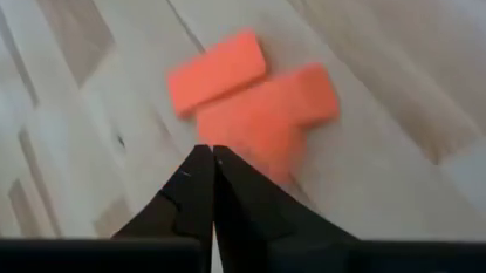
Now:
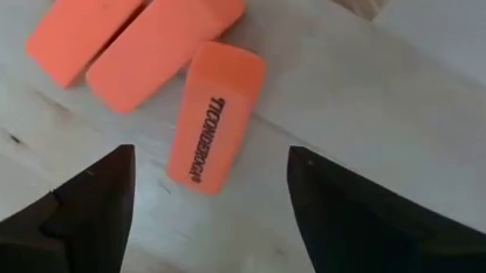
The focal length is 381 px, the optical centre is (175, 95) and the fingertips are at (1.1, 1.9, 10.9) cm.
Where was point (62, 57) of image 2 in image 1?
[187, 92]
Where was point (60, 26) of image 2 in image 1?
[197, 70]
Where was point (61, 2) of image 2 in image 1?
[206, 56]
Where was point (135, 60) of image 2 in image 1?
[236, 115]
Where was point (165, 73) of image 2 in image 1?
[254, 133]
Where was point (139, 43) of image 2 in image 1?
[245, 104]
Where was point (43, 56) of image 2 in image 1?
[175, 86]
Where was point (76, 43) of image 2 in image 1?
[201, 86]
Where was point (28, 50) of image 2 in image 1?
[167, 78]
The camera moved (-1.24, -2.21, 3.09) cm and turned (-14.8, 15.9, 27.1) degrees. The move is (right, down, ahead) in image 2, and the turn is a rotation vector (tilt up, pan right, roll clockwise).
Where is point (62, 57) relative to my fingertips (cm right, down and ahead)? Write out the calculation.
Match in image 1: (187, 92)
Lens distortion: small
Corrected for the turn = (187, 92) rotated by (14.8, -15.9, -27.1) degrees = (54, 13)
Shift in y = 13 − 57 = -44 px
Pixels from centre = 13 − 95 = -82 px
Depth = (focal length × move down − pixels from centre × move ahead) / shift = (381 × (-2.21) − (-82) × 3.09) / (-44) = (-842.01 − (-253.38)) / (-44) = -588.63 / (-44) = 13.4 cm
Right of the camera = (x − centre x) × depth / focal length = (62 − 175) × 13.4 / 381 = -4.0 cm
Down from the camera = (y − centre y) × depth / focal length = (57 − 95) × 13.4 / 381 = -1.3 cm
From the fingertips = (right, down, depth) − fingertips = (-4.0, -1.3, 13.4) − (1.1, 1.9, 10.9) = (-5.1, -3.2, 2.5) cm
Would the fingertips close on that exact spot? no
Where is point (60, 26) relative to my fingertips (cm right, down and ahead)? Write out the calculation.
Match in image 1: (197, 70)
Lens distortion: small
Corrected for the turn = (197, 70) rotated by (14.8, -15.9, -27.1) degrees = (52, -14)
Shift in y = -14 − 26 = -40 px
Pixels from centre = -14 − 95 = -109 px
Depth = (focal length × move down − pixels from centre × move ahead) / shift = (381 × (-2.21) − (-109) × 3.09) / (-40) = (-842.01 − (-336.81)) / (-40) = -505.2 / (-40) = 12.6 cm
Right of the camera = (x − centre x) × depth / focal length = (60 − 175) × 12.6 / 381 = -3.8 cm
Down from the camera = (y − centre y) × depth / focal length = (26 − 95) × 12.6 / 381 = -2.3 cm
From the fingertips = (right, down, depth) − fingertips = (-3.8, -2.3, 12.6) − (1.1, 1.9, 10.9) = (-4.9, -4.2, 1.7) cm
Would the fingertips close on that exact spot? no
